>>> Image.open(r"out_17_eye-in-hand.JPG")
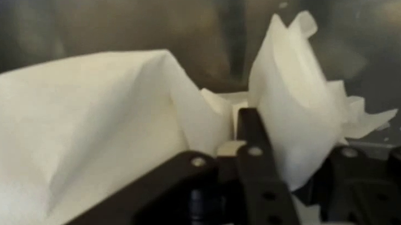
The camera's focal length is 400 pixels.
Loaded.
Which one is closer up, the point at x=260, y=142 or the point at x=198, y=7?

The point at x=260, y=142

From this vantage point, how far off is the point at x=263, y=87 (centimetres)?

15 cm

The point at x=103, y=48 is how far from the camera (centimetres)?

18 cm

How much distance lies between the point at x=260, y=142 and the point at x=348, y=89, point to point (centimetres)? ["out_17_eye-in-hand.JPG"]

8 cm

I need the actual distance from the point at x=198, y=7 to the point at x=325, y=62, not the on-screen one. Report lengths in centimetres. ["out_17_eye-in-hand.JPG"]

6 cm

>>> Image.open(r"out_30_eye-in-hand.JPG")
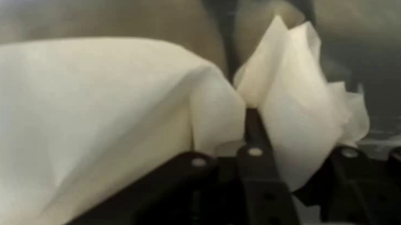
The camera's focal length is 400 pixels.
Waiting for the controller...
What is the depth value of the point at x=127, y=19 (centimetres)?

14 cm

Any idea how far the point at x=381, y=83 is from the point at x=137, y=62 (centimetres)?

11 cm

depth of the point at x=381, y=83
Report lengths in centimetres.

18 cm

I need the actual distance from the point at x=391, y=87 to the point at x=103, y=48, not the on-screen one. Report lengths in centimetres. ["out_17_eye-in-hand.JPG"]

14 cm

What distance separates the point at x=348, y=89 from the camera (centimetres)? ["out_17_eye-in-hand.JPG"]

19 cm

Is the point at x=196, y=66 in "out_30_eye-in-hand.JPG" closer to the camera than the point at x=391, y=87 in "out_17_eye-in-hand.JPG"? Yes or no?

Yes

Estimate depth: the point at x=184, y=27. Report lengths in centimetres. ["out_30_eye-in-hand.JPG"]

15 cm

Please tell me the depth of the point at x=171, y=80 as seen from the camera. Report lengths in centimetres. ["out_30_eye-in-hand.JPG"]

14 cm

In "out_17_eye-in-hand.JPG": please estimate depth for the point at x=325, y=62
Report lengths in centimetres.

18 cm

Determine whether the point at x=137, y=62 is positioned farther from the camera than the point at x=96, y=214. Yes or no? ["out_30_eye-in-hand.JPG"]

Yes

